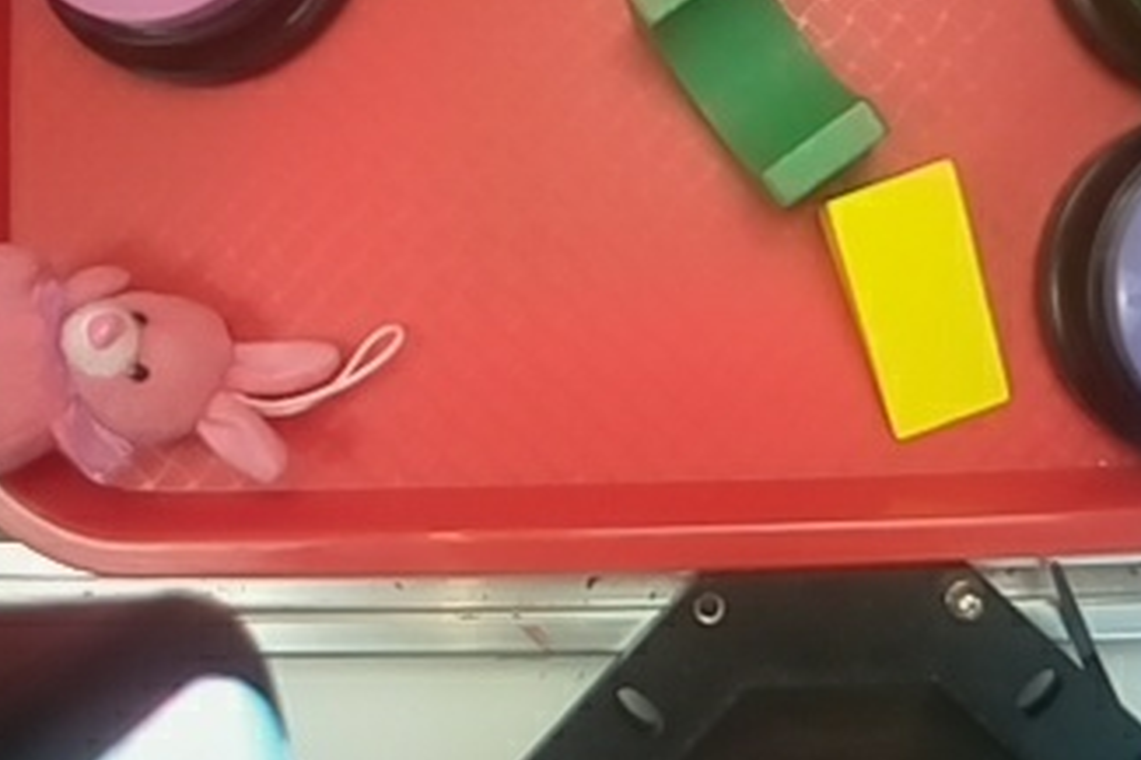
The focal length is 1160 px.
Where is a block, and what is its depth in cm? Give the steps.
Pixel: (757, 57)
Edges: (698, 108), (802, 31)
Size in the image = sqrt((802 - 698)^2 + (108 - 31)^2) = 129 px
Real size: about 3.0 cm
Distance = focal length * real size / size in the image = 1160 * 3.0 / 129 = 27.0 cm
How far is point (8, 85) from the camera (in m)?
0.288
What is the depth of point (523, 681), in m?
0.286
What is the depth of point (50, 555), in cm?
27.5
